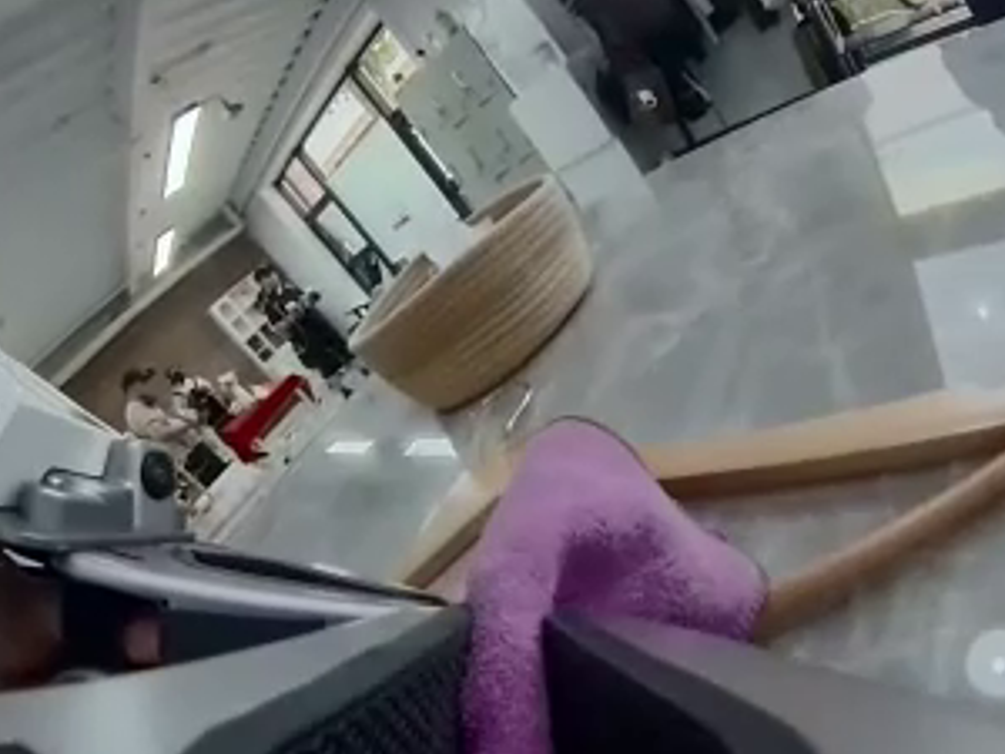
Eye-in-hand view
- width of the woven basket in scene: 8.5 centimetres
- length of the woven basket: 19.4 centimetres
- dist the woven basket located at (443, 340) to the purple cloth located at (584, 531): 26.1 centimetres
